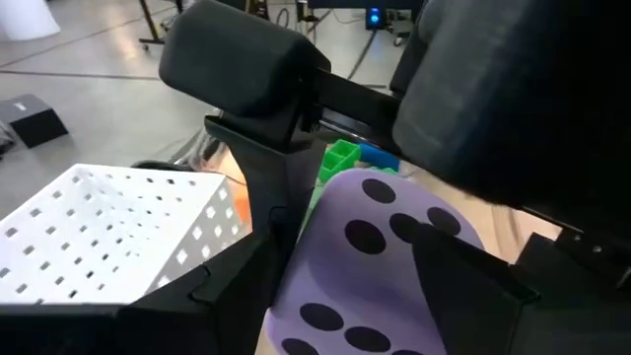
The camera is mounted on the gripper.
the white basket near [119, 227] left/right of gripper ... left
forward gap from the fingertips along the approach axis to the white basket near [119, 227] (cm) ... 18.4
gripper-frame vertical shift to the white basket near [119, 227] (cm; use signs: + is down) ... 9.7
